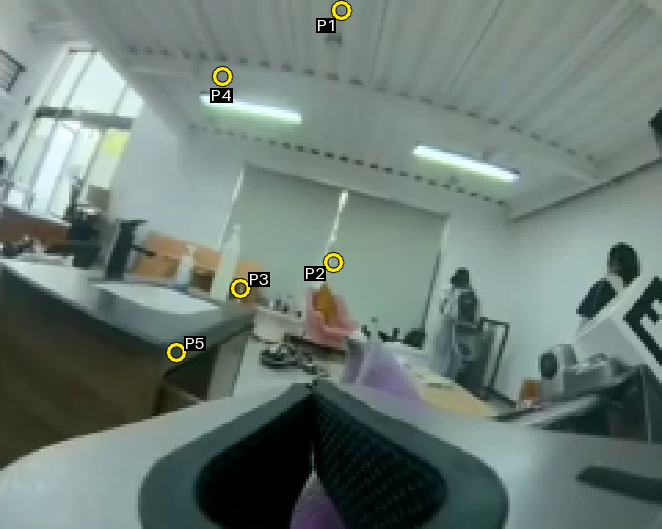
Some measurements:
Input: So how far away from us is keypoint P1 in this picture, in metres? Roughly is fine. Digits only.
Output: 1.8
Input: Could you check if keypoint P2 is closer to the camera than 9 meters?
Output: yes
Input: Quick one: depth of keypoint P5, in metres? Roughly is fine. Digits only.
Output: 0.5
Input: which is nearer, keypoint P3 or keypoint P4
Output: keypoint P4
